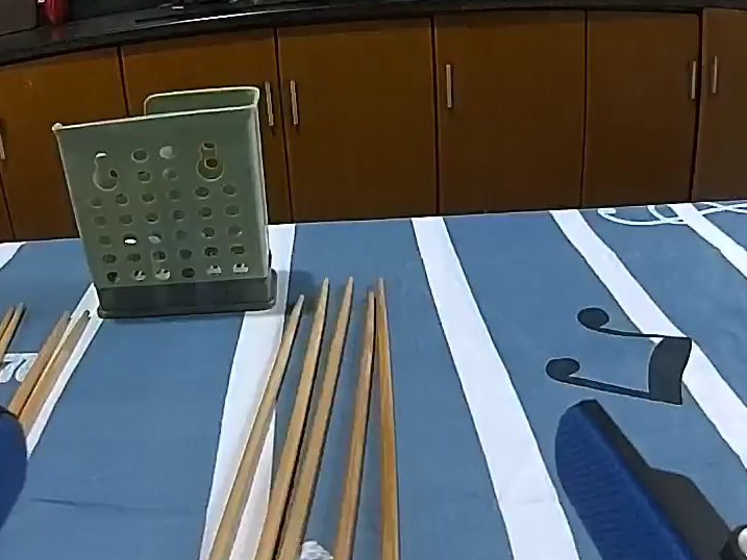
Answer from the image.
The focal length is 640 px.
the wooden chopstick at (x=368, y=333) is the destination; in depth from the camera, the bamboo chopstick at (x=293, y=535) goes farther
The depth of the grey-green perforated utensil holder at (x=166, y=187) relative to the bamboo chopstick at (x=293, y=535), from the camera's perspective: farther.
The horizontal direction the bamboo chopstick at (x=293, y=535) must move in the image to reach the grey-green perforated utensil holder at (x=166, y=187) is left.
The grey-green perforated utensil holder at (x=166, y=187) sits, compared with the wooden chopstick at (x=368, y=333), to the left in the photo.
